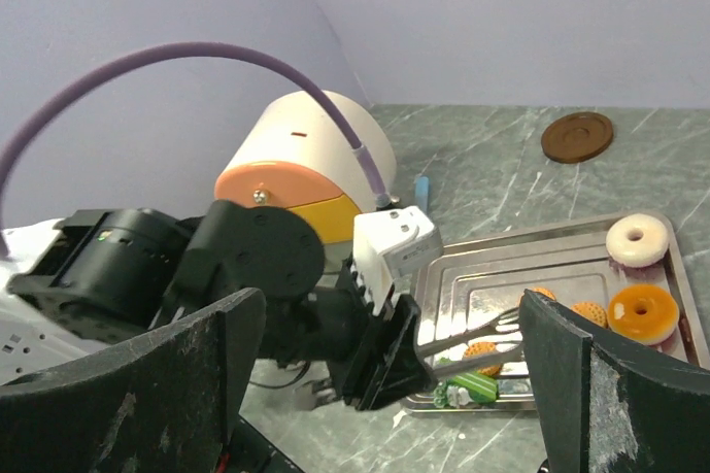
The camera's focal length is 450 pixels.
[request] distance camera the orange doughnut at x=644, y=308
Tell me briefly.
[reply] Somewhere near 48.3cm.
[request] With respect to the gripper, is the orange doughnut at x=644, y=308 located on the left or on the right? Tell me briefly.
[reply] The orange doughnut at x=644, y=308? right.
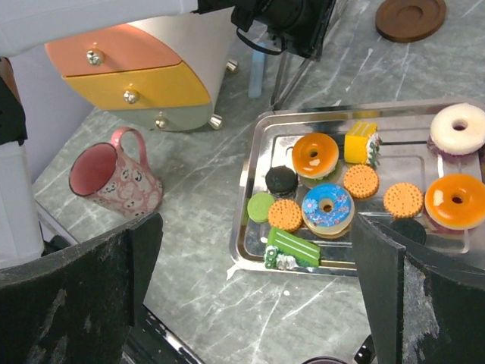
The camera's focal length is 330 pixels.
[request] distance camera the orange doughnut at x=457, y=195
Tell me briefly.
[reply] Somewhere near 39.2cm.
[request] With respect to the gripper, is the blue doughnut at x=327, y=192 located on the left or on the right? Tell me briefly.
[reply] The blue doughnut at x=327, y=192? right.
